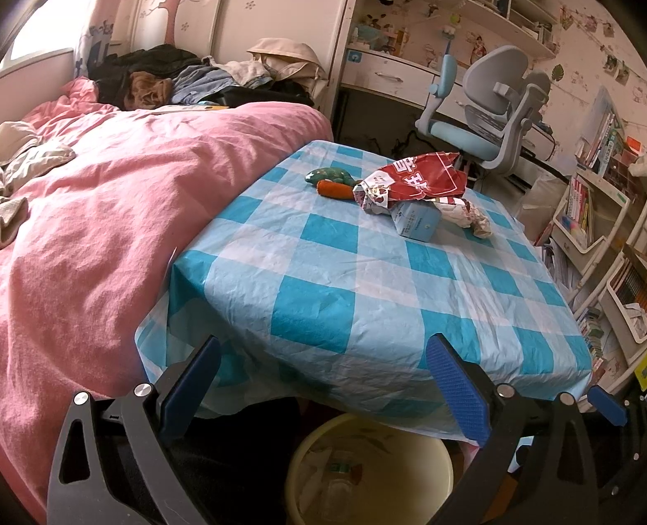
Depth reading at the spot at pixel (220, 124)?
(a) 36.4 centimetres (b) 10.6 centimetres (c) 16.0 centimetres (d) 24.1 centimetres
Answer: a
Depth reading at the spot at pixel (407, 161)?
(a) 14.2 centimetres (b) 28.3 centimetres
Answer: b
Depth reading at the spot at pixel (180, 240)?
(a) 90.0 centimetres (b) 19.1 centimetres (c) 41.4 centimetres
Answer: b
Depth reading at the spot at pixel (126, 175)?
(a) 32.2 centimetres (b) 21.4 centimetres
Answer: b
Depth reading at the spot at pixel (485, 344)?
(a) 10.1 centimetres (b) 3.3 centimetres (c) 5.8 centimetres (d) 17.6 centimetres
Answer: d
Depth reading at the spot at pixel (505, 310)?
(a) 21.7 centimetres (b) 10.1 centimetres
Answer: a
